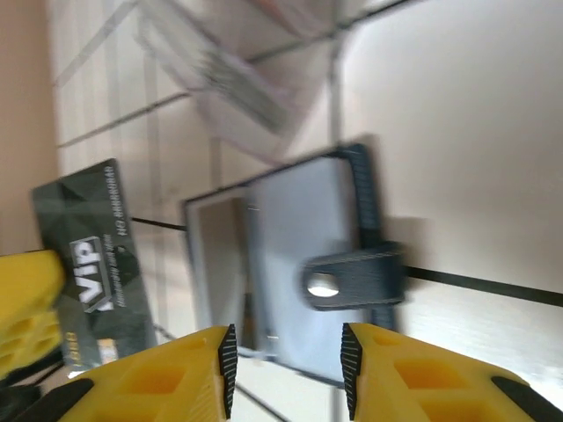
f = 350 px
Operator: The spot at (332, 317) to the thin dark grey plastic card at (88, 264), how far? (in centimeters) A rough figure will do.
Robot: Straight line: 11 cm.
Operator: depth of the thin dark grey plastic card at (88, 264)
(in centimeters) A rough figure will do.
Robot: The camera is 14 cm from the thin dark grey plastic card at (88, 264).
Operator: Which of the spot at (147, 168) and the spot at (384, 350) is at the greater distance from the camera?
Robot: The spot at (147, 168), it's more distant.
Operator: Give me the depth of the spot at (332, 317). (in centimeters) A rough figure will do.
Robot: Close to 15 cm.
